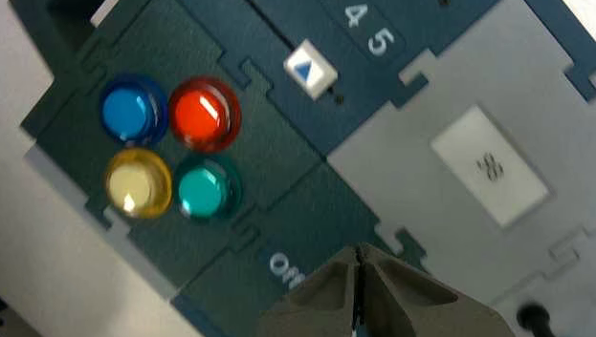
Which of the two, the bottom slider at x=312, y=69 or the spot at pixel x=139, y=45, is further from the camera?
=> spot at pixel x=139, y=45
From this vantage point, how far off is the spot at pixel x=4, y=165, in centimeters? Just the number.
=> 32.1
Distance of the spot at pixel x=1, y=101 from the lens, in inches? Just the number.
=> 12.2
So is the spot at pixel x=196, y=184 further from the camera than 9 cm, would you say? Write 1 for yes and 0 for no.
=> 1
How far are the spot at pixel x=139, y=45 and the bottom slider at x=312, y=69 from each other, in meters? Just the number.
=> 0.082
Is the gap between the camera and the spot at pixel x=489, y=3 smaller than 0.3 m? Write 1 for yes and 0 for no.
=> 1
